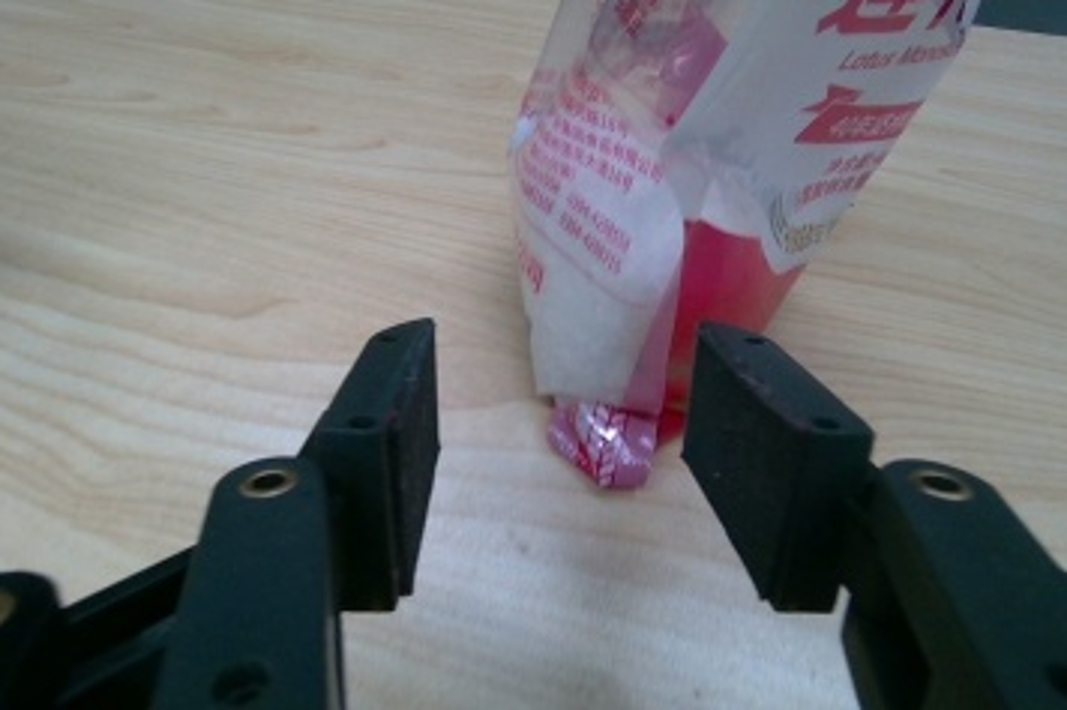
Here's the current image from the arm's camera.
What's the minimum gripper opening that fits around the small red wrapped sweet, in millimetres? 26
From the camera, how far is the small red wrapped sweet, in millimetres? 158
